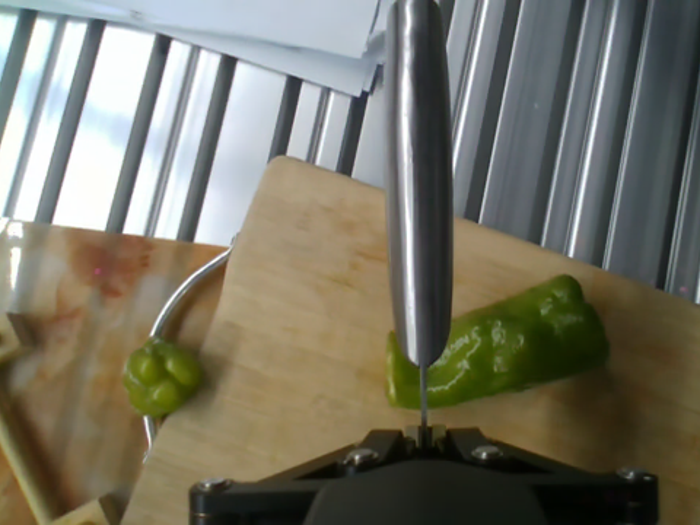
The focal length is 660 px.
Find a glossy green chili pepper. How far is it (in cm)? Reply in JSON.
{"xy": [162, 376], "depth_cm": 33.2}
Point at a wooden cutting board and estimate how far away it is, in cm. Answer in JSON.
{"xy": [690, 410], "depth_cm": 36.6}
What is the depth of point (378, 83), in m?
0.395
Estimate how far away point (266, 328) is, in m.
0.358
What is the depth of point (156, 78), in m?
0.388
